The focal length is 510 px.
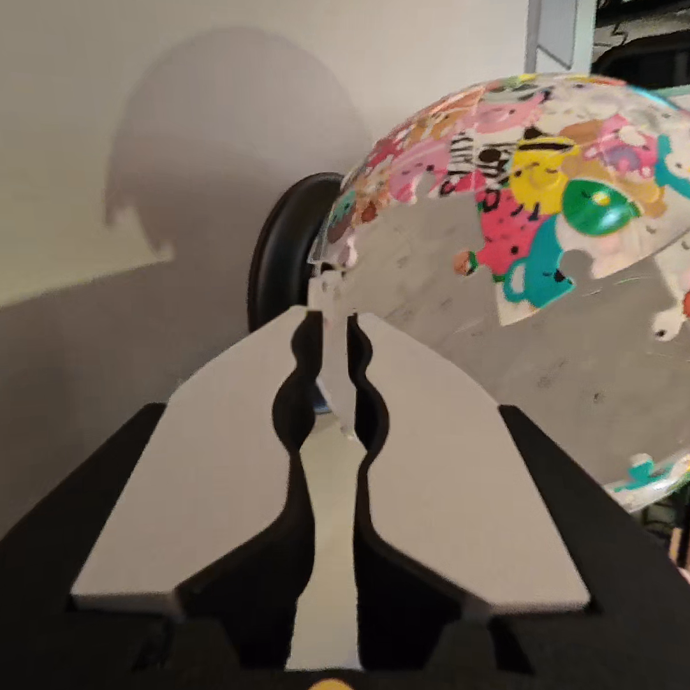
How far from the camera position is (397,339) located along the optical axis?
0.11m

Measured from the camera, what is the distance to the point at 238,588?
65 millimetres

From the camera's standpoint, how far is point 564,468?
81mm

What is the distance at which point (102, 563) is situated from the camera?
65mm

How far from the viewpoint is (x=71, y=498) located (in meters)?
0.07

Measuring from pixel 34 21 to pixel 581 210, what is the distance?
0.382 feet

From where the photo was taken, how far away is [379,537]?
0.07 m

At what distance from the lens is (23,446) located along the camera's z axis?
11.3cm

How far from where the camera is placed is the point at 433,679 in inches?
2.01

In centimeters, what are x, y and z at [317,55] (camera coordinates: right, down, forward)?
(-0.9, -9.9, 17.8)

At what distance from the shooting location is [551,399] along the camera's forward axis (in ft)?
0.35

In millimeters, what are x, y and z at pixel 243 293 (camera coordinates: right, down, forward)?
(-32, -16, 162)

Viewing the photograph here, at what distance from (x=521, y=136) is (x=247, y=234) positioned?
0.282 feet

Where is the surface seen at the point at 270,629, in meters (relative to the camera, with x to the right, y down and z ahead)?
(-0.027, 0.103, 0.182)

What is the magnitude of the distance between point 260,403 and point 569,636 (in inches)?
2.29

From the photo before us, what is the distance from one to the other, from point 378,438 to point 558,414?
4.3cm
